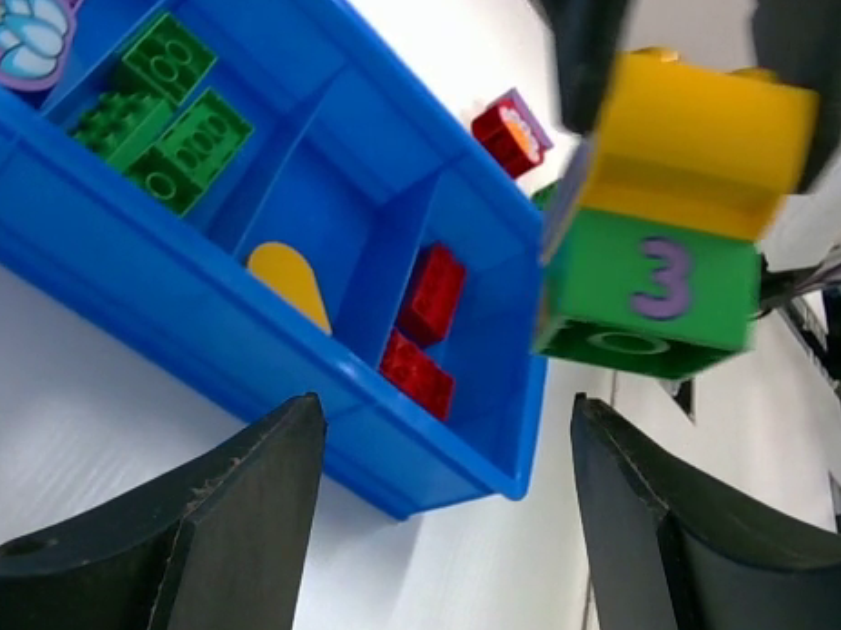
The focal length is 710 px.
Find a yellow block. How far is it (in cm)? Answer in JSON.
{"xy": [702, 149], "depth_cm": 10.9}
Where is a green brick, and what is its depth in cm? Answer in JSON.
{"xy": [126, 122], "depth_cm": 30.8}
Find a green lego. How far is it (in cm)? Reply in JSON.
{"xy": [645, 298], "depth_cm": 11.6}
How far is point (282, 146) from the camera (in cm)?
35.9
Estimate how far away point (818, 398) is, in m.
1.116
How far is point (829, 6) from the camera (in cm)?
10.9
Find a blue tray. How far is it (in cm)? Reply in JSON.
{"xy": [355, 171], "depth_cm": 44.9}
